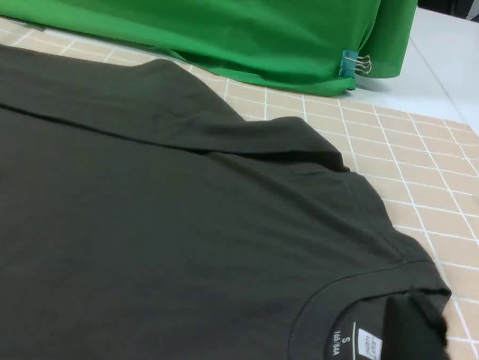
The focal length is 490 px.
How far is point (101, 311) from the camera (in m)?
0.285
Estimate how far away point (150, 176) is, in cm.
40.7
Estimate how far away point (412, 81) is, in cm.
78.1
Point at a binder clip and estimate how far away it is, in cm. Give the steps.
Position in the image: (356, 63)
Endpoints: (353, 77), (357, 52)
Size in the image = sqrt((357 - 353)^2 + (77 - 52)^2) = 25 px
True size: about 3.4 cm
Distance = focal length * true size / size in the image = 490 * 3.4 / 25 = 66.6 cm
